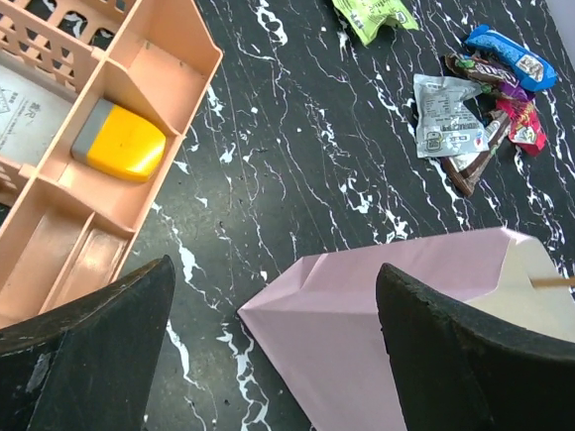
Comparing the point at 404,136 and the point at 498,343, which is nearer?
the point at 498,343

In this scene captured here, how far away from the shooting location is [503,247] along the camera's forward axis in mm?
184

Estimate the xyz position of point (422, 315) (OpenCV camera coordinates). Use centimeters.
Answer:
(3.5, 2.6, 10.1)

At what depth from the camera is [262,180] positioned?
0.358 metres

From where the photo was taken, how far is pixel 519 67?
0.499 m

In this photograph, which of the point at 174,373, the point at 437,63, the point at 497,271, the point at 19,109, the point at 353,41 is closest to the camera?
the point at 497,271

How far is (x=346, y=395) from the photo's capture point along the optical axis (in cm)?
26.6

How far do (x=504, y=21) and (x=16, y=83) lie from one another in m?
0.636

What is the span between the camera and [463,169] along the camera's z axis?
0.465 meters

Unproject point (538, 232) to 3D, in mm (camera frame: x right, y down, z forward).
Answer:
(347, 23, 540)

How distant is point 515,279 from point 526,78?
1.403 ft

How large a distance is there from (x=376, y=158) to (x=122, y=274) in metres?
0.281

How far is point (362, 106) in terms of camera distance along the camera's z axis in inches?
16.91

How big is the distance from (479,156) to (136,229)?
0.399m

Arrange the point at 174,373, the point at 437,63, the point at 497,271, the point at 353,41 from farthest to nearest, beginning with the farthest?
1. the point at 437,63
2. the point at 353,41
3. the point at 174,373
4. the point at 497,271

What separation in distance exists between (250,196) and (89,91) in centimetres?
16.1

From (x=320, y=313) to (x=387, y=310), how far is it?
0.103m

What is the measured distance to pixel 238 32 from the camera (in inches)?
14.70

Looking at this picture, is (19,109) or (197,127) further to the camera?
(197,127)

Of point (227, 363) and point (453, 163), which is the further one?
point (453, 163)

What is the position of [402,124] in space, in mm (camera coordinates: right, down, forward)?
(133, -105, 453)

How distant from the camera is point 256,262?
342 millimetres

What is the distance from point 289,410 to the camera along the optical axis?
332 millimetres
